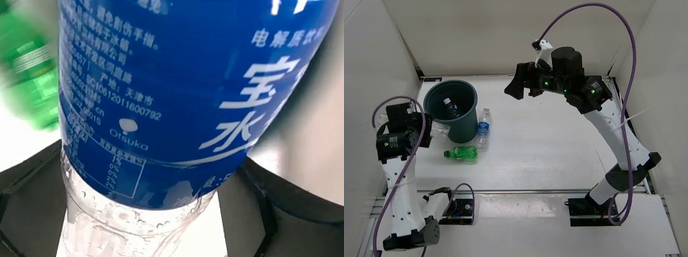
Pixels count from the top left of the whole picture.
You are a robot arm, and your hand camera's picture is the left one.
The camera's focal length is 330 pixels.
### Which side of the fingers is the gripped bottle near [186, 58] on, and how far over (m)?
0.012 m to the right

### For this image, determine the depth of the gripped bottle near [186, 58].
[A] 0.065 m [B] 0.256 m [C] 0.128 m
A

